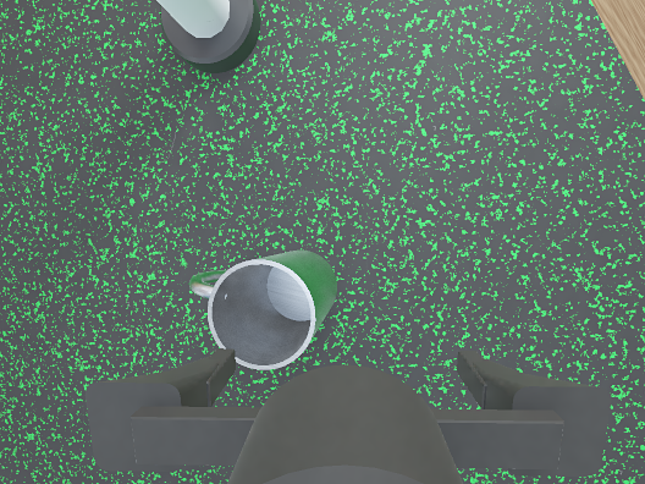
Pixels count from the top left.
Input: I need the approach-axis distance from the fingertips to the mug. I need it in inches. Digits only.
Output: 5.6
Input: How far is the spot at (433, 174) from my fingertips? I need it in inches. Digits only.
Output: 7.8
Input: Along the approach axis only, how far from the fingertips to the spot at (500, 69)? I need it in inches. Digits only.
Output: 6.1
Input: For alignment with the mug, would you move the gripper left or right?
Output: left
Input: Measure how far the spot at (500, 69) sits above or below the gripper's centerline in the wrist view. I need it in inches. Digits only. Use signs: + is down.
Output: -7.5
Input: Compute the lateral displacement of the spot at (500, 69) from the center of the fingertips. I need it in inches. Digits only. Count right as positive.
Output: 5.3
